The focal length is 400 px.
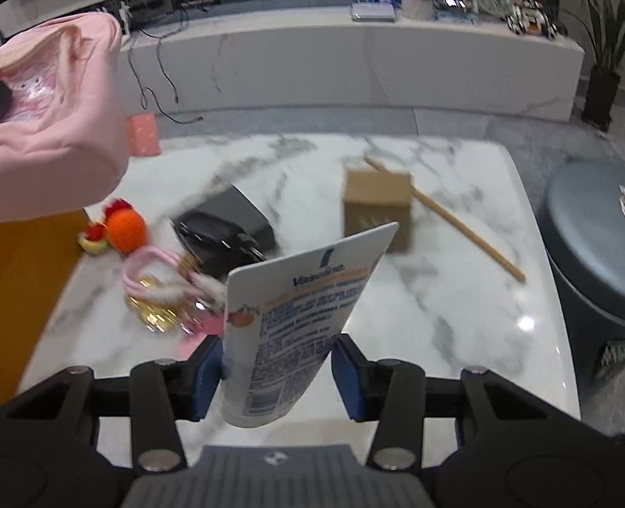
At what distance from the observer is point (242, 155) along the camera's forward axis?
0.478 metres

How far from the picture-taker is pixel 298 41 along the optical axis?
3.880 ft

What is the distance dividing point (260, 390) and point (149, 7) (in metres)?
1.683

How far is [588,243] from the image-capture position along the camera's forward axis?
35.3 cm

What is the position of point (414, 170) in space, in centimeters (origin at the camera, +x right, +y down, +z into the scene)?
(11.4, -9.2, 43.2)

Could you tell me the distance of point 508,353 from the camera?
0.279m

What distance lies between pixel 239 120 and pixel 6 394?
4.029 ft

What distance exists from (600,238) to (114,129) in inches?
17.53

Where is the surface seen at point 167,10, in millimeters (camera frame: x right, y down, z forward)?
(-560, -980, 1320)

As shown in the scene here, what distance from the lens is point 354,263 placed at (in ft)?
0.355

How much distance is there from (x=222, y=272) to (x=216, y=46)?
45.88 inches

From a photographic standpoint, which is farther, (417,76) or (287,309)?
(417,76)

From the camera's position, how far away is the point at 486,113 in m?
1.272

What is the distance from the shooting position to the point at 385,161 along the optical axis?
446 millimetres

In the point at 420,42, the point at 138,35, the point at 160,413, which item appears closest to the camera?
the point at 160,413

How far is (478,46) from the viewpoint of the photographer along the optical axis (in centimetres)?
110.1

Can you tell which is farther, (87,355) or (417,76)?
(417,76)

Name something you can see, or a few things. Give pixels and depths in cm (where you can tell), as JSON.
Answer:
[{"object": "orange crochet toy", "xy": [123, 226], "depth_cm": 35.6}, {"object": "marble table", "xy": [446, 317], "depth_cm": 30.7}, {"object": "car key", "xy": [226, 231], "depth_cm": 32.4}, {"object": "grey bin", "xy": [622, 247], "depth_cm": 33.8}, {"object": "white Vaseline tube", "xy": [301, 312], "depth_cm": 11.1}, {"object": "pink keychain cord", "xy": [157, 279]}]
